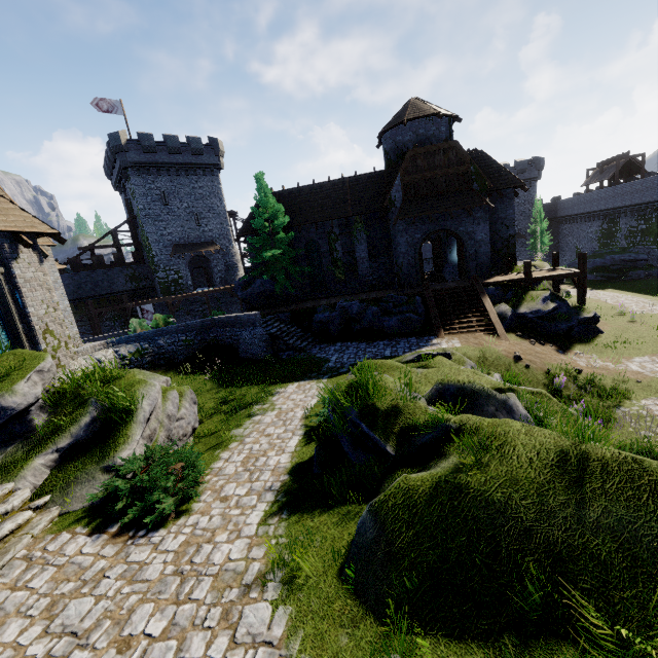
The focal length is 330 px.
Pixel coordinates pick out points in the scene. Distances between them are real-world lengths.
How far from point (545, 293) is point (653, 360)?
18.4 ft

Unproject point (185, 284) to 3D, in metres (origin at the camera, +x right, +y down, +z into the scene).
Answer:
(-17.02, -5.31, 39.03)

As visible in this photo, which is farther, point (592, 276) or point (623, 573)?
point (592, 276)

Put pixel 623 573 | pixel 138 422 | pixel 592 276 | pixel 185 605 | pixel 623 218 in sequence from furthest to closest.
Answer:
pixel 623 218
pixel 592 276
pixel 138 422
pixel 185 605
pixel 623 573

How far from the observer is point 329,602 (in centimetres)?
437

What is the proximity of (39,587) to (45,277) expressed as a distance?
1286cm

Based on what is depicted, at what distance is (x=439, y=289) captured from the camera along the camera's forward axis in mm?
20844

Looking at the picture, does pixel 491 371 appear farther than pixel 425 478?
Yes

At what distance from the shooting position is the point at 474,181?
2152cm

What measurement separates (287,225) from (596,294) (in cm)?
2862

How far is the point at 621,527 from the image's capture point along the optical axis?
3859 millimetres

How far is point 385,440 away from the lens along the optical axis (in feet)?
21.8

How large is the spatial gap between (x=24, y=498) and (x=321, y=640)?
6572 mm

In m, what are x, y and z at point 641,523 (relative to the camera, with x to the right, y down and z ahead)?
(3.64, 2.27, 3.84)

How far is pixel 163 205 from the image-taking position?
36906 mm

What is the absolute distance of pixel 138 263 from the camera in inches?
1519

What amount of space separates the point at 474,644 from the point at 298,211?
26739 mm

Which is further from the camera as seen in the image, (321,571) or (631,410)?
(631,410)

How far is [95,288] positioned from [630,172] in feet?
218

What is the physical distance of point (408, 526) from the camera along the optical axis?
4609 millimetres

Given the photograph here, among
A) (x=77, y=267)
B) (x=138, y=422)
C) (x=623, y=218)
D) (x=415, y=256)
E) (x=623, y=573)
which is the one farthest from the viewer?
(x=623, y=218)

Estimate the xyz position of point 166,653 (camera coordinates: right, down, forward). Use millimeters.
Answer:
(-2004, 3990, 4047)

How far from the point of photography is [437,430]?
626 centimetres
